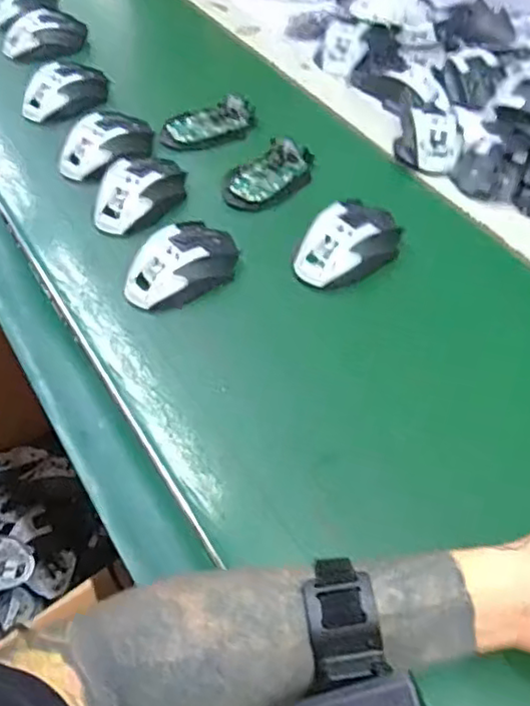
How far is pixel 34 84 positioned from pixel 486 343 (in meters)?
0.628

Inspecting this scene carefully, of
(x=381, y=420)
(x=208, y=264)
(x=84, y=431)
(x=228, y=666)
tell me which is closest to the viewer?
(x=228, y=666)

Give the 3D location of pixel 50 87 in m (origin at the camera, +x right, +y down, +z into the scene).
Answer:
(-0.262, -0.322, 0.801)

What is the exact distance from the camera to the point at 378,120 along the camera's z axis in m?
0.805

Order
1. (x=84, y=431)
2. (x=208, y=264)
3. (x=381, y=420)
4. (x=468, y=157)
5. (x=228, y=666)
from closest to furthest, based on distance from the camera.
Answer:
1. (x=228, y=666)
2. (x=84, y=431)
3. (x=208, y=264)
4. (x=468, y=157)
5. (x=381, y=420)

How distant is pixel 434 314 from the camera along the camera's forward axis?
753mm

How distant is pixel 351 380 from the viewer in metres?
0.771

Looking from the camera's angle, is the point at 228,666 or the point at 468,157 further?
the point at 468,157

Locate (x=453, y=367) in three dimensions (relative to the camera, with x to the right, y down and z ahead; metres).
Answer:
(0.222, 0.018, 0.757)

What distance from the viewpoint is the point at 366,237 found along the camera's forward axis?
61.1cm

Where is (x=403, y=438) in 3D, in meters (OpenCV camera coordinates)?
(0.169, 0.105, 0.780)

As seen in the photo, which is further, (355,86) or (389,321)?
(355,86)

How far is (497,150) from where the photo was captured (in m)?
0.689

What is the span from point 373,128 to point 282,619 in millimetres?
637

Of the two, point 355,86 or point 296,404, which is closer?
point 296,404

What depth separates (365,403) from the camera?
78.0 cm

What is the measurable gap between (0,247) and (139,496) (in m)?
0.320

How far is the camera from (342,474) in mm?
789

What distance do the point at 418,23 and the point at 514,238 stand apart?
378mm

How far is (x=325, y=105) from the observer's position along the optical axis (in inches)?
32.53

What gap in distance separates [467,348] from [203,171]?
363 millimetres

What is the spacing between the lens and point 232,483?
754 millimetres
